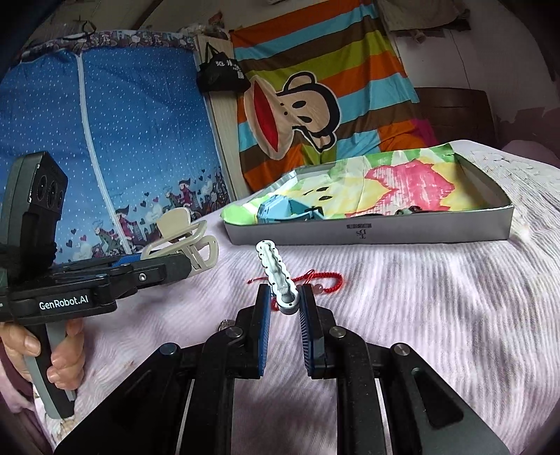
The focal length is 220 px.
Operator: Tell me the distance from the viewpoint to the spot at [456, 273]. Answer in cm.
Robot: Roughly 11.9 cm
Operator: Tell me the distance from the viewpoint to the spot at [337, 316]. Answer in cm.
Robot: Roughly 13.5 cm
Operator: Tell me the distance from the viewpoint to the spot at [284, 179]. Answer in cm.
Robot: Roughly 43.1 cm
